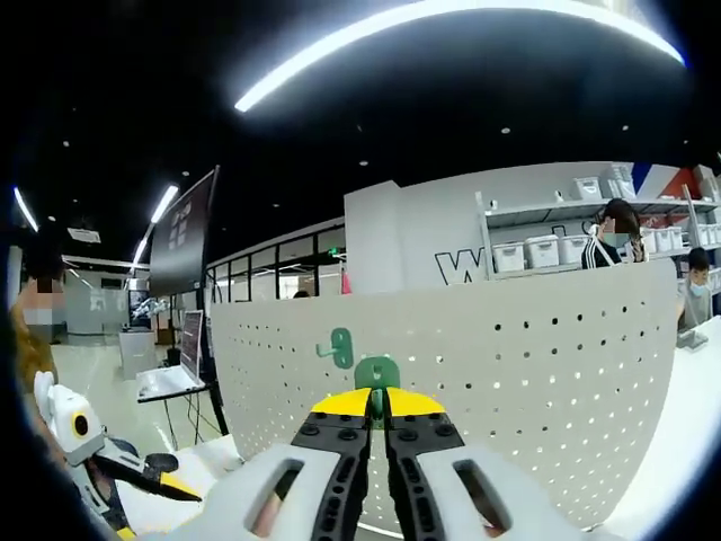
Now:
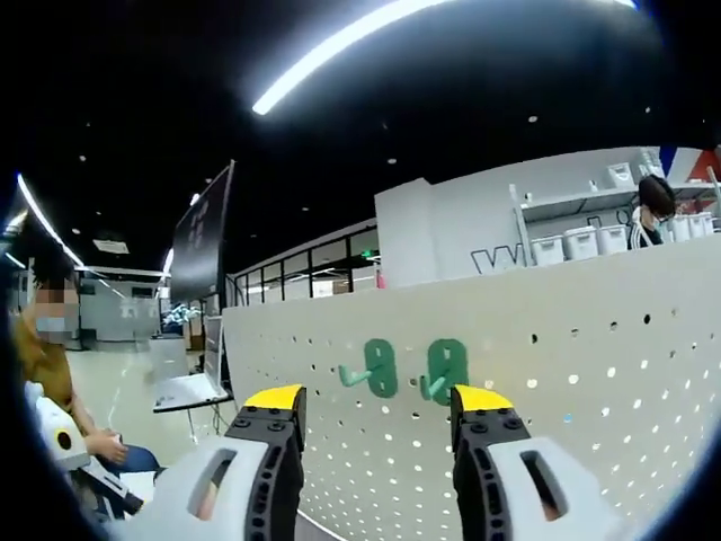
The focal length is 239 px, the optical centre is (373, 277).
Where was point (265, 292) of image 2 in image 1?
[231, 286]
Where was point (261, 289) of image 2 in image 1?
[228, 282]
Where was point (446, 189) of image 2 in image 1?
[415, 193]
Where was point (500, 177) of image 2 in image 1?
[469, 183]
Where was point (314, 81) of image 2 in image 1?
[297, 81]
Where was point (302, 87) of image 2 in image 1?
[284, 86]
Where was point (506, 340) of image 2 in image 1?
[422, 332]
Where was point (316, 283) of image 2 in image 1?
[282, 278]
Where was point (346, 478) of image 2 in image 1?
hidden
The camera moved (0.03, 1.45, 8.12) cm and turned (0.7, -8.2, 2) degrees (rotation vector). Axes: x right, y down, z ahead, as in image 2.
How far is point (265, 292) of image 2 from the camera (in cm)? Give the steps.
Match in image 1: (231, 286)
Lens distortion: too large to triangulate
Depth ~ 517.4 cm
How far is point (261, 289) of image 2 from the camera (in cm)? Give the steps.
Match in image 1: (228, 282)
Lens distortion: too large to triangulate
Depth ~ 508.5 cm
